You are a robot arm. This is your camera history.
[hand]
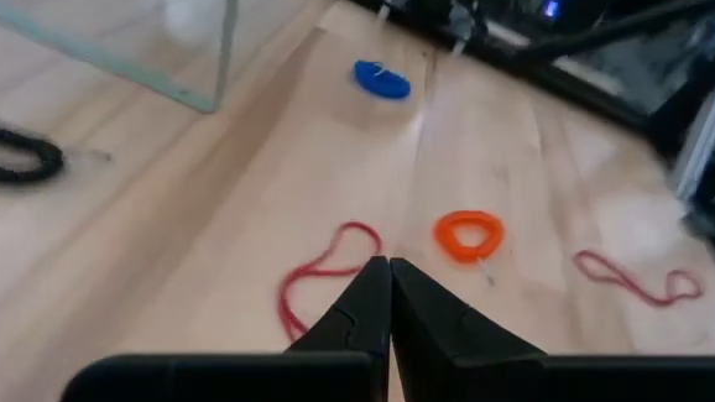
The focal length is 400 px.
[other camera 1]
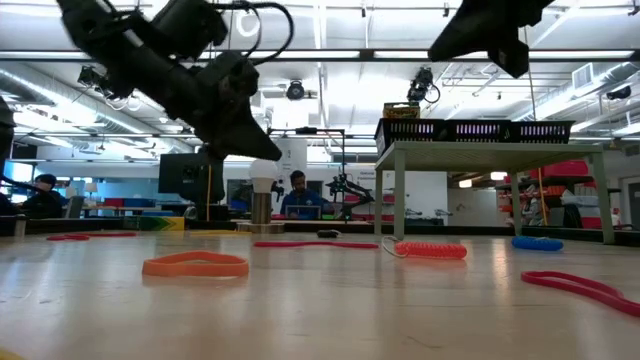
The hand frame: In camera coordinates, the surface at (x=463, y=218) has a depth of 12.0 inches.
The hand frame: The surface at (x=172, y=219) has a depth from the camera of 8.6 inches.
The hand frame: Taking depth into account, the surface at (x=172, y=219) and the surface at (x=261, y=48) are 8.4 inches apart.
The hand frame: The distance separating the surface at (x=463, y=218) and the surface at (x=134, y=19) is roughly 12.3 inches.
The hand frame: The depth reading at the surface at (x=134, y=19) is 13.0 inches.
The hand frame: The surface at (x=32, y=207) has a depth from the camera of 7.7 inches.
